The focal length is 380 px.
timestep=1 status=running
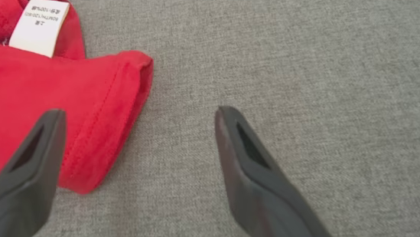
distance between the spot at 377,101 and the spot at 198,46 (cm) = 9
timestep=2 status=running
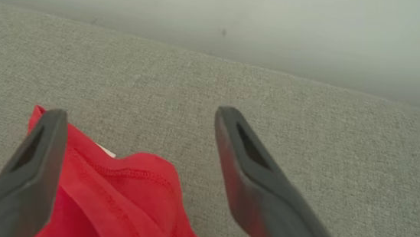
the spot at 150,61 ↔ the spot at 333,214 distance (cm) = 17
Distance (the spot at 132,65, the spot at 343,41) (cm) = 22
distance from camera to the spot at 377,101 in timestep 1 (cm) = 17
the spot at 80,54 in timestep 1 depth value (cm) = 20
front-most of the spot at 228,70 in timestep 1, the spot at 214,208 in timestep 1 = spot at 214,208 in timestep 1
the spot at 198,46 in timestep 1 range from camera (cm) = 20
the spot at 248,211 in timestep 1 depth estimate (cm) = 9
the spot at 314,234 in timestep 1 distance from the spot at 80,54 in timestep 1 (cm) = 16
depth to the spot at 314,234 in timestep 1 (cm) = 7
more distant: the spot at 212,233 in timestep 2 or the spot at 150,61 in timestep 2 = spot at 150,61 in timestep 2
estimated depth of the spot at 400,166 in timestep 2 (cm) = 30
